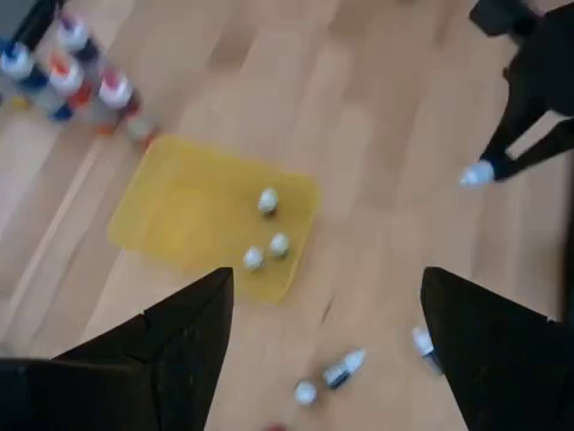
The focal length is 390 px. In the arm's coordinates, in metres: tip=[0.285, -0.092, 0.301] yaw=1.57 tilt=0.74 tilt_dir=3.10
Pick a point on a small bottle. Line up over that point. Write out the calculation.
Small bottle: pixel (339, 372)
Where the gripper would land: (281, 355)
Error right in the image ≈ 0.055 m
Error up in the image ≈ -0.017 m
Image right, in the arm's axes = (cos(yaw), sin(yaw)) = (cos(1.57), sin(1.57)) = (0.001, 1.000)
Image up, in the arm's axes = (-sin(yaw), cos(yaw)) = (-1.000, 0.001)
Move = error right × image right + error up × image up = 0.055 × (0.001, 1.000) + (-0.017) × (-1.000, 0.001) = (0.017, 0.055) m
Target = tip + move = (0.285, -0.092) + (0.017, 0.055) = (0.302, -0.037) m
Length of the move = √(0.017² + 0.055²) = 0.058 m
Already lined up (within 0.02 m)? 0.058 ≥ 0.02, so no
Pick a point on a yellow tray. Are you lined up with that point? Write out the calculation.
Yellow tray: pixel (187, 219)
Where the gripper would land: (281, 355)
Error right in the image ≈ -0.109 m
Error up in the image ≈ 0.149 m
Image right, in the arm's axes = (cos(yaw), sin(yaw)) = (cos(1.57), sin(1.57)) = (0.001, 1.000)
Image up, in the arm's axes = (-sin(yaw), cos(yaw)) = (-1.000, 0.001)
Move = error right × image right + error up × image up = -0.109 × (0.001, 1.000) + 0.149 × (-1.000, 0.001) = (-0.149, -0.109) m
Target = tip + move = (0.285, -0.092) + (-0.149, -0.109) = (0.136, -0.201) m
Length of the move = √((-0.149)² + (-0.109)²) = 0.185 m
Lined up (within 0.02 m)? 0.185 ≥ 0.02, so no
